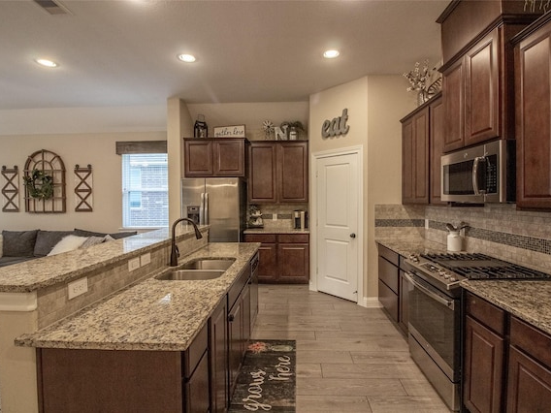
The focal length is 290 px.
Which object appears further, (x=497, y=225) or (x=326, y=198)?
(x=326, y=198)

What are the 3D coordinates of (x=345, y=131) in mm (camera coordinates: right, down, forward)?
(954, -1013, 3910)

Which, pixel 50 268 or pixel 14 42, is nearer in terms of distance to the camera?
pixel 50 268

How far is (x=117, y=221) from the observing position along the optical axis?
5.60 meters

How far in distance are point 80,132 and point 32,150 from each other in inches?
38.9

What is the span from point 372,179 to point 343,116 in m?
0.95

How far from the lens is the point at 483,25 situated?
1.92 meters

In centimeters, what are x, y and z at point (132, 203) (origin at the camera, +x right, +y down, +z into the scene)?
(-266, -6, 562)

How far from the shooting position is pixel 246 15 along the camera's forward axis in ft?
8.24

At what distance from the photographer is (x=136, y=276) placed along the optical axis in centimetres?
192

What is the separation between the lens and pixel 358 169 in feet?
12.5

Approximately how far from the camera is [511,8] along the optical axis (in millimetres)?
1737

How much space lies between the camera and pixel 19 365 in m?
1.18

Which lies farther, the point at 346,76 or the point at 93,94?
the point at 93,94

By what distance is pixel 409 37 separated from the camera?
2805 millimetres

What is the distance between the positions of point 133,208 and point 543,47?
231 inches

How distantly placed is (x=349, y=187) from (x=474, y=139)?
6.52ft

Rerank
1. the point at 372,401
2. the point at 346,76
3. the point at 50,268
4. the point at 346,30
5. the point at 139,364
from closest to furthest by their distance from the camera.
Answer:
the point at 139,364 < the point at 50,268 < the point at 372,401 < the point at 346,30 < the point at 346,76

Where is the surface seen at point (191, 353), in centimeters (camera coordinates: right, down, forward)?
(-35, 61, 124)

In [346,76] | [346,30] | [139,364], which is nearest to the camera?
[139,364]

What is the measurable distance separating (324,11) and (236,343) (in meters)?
2.71

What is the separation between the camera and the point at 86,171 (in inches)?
221

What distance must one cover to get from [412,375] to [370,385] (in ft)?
1.30
